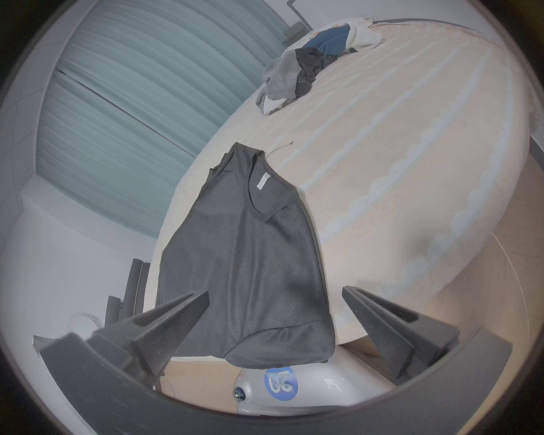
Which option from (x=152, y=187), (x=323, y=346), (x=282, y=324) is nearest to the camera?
(x=323, y=346)

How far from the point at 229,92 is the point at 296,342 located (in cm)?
173.9

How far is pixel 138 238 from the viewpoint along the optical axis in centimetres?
184.8

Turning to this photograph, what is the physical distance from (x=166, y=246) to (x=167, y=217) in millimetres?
507

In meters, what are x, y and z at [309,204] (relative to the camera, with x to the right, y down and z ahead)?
(0.046, -0.016, 0.177)

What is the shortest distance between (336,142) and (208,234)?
0.302 m

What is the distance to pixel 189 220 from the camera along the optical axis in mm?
455

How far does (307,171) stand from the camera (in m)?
0.202

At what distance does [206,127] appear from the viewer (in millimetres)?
1305

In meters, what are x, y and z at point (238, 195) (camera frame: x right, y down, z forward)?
(-0.069, -0.044, 0.294)

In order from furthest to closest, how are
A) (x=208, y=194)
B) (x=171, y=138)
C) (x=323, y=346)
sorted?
(x=171, y=138) → (x=208, y=194) → (x=323, y=346)

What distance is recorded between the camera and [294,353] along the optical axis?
109 millimetres

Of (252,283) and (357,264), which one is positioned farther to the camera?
(252,283)

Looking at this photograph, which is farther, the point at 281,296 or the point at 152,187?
the point at 152,187

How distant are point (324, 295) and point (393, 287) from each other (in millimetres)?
59

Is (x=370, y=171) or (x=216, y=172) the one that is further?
(x=216, y=172)

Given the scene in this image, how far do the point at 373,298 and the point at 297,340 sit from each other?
0.091m

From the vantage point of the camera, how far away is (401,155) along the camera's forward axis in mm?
116

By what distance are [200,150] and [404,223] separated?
1794 millimetres

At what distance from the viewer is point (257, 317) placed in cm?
15.1

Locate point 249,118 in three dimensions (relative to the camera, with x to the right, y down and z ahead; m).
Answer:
(-0.096, -0.432, 0.562)

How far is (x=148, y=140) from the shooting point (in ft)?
3.853

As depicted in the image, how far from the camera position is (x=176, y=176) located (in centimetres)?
158.4
